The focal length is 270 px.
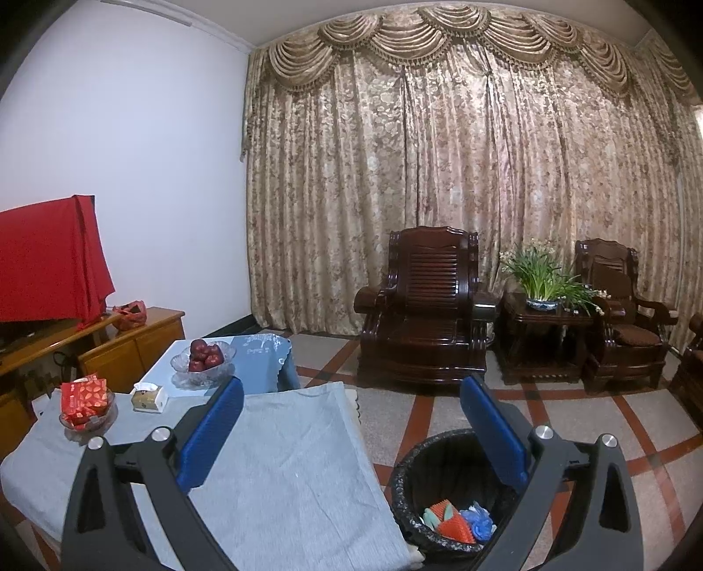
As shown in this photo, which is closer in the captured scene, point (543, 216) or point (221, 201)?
point (543, 216)

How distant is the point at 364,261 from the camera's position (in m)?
2.455

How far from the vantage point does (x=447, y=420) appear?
1.324 meters

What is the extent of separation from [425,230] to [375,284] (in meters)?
0.690

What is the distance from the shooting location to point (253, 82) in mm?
2203

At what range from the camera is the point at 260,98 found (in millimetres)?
2313

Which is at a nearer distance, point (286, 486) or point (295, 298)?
point (286, 486)

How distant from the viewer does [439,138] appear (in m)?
1.901

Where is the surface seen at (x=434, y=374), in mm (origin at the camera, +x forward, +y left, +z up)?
(1516, -487, -446)

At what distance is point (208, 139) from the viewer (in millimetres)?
2016

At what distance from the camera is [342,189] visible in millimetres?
2340

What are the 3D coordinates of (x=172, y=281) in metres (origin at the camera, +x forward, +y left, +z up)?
(1.887, 1.496, 0.148)

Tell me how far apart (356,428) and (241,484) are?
0.322m

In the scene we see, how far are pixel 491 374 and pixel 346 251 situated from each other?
1.631 meters

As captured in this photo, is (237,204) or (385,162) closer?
(385,162)

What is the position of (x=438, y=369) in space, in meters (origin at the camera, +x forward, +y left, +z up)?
(1.507, -0.508, -0.414)

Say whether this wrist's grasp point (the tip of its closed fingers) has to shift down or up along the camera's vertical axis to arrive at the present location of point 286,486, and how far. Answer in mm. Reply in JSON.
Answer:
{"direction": "down", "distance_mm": 364}

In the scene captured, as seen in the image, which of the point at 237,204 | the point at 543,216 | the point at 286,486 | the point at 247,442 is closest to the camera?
the point at 286,486

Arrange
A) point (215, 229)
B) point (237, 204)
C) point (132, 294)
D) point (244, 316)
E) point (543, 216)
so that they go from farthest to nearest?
point (244, 316) → point (237, 204) → point (215, 229) → point (543, 216) → point (132, 294)

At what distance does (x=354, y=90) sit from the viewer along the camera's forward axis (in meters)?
2.029

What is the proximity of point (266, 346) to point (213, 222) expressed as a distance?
172.2 centimetres

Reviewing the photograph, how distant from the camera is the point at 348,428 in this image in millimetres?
626

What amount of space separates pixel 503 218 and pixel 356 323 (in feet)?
5.380

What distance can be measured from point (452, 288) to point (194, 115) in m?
2.789

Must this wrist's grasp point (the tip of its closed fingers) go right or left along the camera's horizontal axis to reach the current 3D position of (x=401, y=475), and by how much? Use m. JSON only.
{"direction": "right", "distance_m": 0.100}

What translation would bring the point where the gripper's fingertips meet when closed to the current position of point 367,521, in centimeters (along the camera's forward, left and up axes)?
(24.6, -2.8, -37.4)

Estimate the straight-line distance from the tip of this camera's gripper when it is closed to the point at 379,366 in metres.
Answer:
1.558
